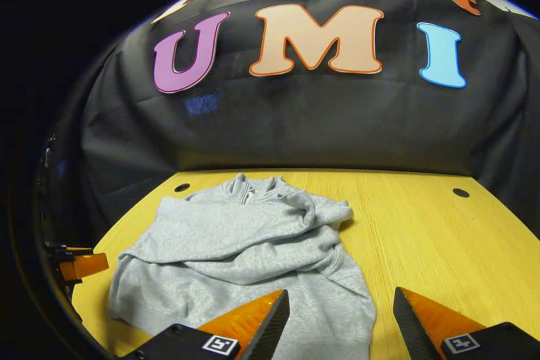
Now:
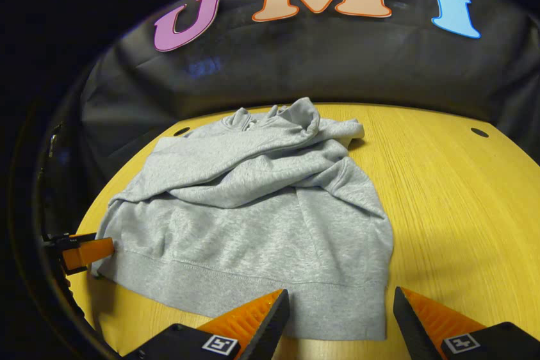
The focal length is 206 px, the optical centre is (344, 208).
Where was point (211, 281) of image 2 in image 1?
hidden
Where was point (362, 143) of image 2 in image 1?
[351, 223]
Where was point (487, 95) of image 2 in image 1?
[469, 152]
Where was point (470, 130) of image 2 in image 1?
[451, 191]
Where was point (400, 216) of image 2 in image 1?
[382, 293]
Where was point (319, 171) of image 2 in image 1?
[316, 261]
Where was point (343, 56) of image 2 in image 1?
[333, 124]
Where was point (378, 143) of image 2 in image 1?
[365, 219]
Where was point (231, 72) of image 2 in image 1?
[229, 133]
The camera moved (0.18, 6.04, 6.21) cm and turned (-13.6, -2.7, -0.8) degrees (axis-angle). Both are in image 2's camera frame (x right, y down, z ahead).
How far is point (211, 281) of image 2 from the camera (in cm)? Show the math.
Same point in image 1: hidden, so can't triangulate
Depth by eye ≈ 15.1 cm
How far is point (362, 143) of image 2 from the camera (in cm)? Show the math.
Same point in image 1: (351, 223)
Lens distortion: too large to triangulate
Depth by eye ≈ 35.0 cm
